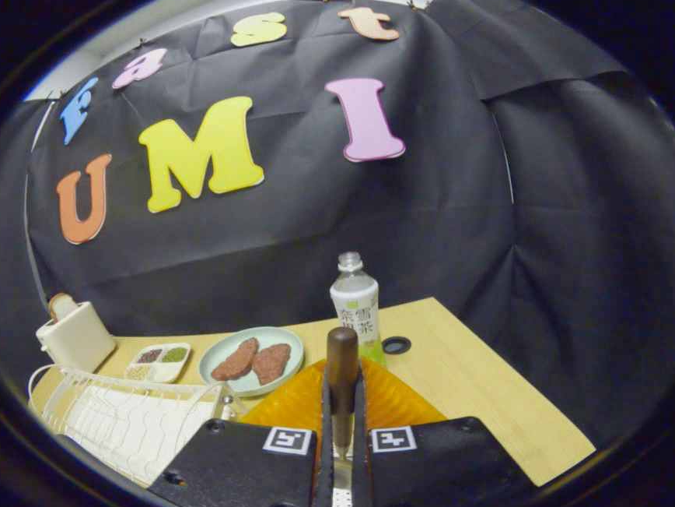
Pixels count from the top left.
Q1. Need to know the nearer one: the wooden table located at (x=492, y=388) or the spoon located at (x=342, y=368).
A1. Of the wooden table located at (x=492, y=388) and the spoon located at (x=342, y=368), nearest the camera position is the spoon.

Q2. For this image, is the pale green dish located at (x=228, y=345) less than 99 centimeters away from the camera?
A2. Yes.

Q3. What's farther from the viewpoint: the surface at (x=451, y=411) or the small divided seasoning tray located at (x=159, y=360)?
A3. Of the surface at (x=451, y=411) and the small divided seasoning tray located at (x=159, y=360), the more remote from the camera is the small divided seasoning tray located at (x=159, y=360).

